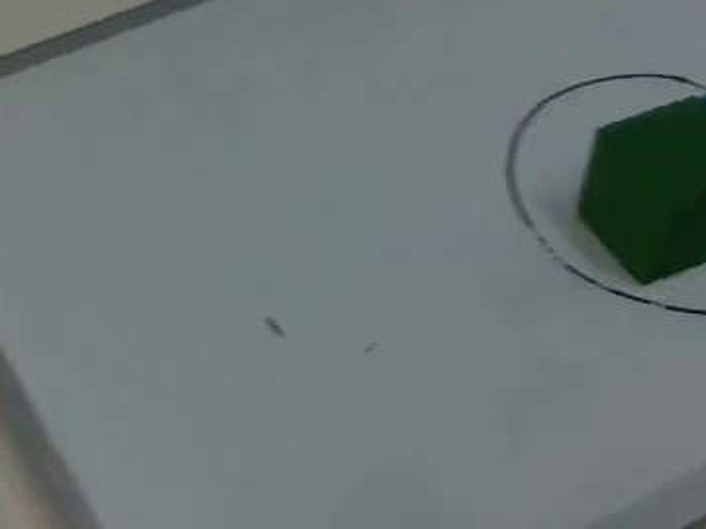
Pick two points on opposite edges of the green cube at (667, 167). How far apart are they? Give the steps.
Real size ~ 6.7 cm
Edges: (648, 112), (702, 264)
Apparent size = sqrt((702 - 648)**2 + (264 - 112)**2) = 161 px
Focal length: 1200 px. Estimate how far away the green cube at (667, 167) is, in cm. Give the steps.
Depth = focal length * real size / apparent size = 1200 * 6.7 / 161 = 49.9 cm
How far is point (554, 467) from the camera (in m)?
0.46
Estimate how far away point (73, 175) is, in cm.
58.1
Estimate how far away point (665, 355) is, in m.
0.49
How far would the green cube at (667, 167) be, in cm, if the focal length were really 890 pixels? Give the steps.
Depth = focal length * real size / apparent size = 890 * 6.7 / 161 = 37.0 cm
